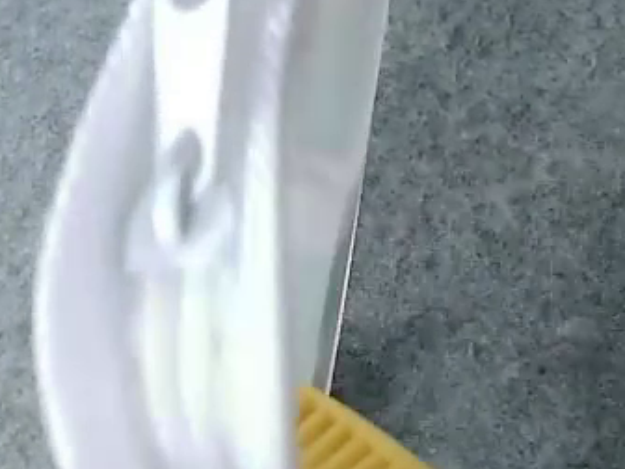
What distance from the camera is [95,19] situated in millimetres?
369

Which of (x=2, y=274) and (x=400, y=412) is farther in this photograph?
(x=2, y=274)

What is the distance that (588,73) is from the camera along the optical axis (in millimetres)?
294

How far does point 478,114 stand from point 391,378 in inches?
3.86

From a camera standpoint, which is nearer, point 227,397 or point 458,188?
point 227,397

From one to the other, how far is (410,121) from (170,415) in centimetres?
23.3

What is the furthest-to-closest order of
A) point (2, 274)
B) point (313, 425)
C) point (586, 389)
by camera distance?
1. point (2, 274)
2. point (586, 389)
3. point (313, 425)

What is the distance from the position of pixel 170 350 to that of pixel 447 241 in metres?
0.210

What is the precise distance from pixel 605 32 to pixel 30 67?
0.237 metres

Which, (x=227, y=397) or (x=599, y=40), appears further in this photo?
(x=599, y=40)

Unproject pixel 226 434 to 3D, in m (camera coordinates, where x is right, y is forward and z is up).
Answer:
(-0.009, 0.091, -0.022)

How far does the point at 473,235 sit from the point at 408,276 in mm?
26

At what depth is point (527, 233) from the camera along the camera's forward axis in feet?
0.930

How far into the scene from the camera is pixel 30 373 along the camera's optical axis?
323 mm

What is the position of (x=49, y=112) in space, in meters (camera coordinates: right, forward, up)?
(-0.113, 0.361, 0.052)

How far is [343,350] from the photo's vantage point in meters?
0.289

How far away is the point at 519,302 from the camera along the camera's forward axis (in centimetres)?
27.7

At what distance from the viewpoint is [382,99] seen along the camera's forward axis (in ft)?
1.030

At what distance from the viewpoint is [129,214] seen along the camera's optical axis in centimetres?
8.8

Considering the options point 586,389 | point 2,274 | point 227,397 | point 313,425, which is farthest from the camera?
point 2,274

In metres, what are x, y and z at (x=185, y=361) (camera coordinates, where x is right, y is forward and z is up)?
(-0.014, 0.090, -0.014)

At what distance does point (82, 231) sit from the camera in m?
0.086

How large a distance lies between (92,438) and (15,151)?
30.1cm
